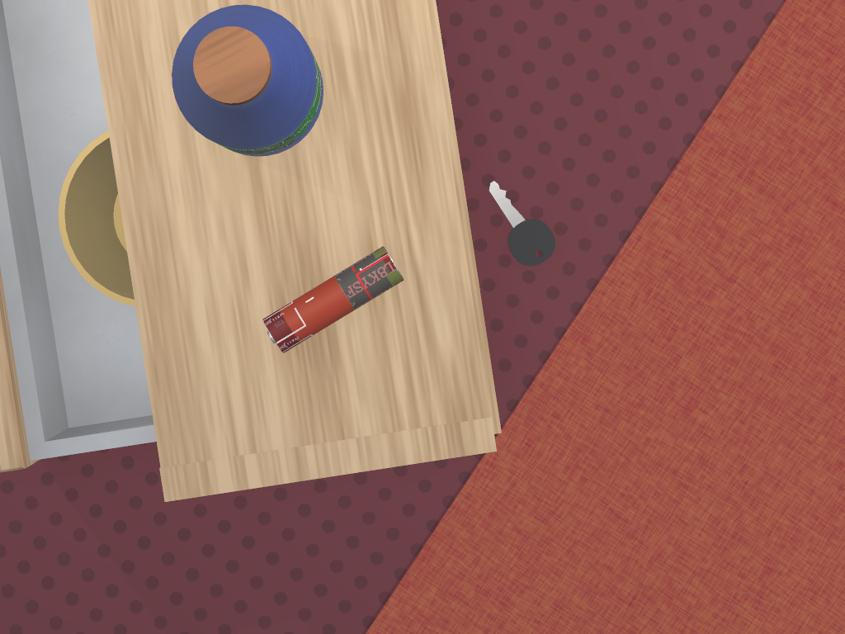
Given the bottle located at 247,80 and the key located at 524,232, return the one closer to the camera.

The bottle.

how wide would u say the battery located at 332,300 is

~2 cm.

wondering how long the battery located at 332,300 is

~7 cm.

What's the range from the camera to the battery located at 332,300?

~149 cm.

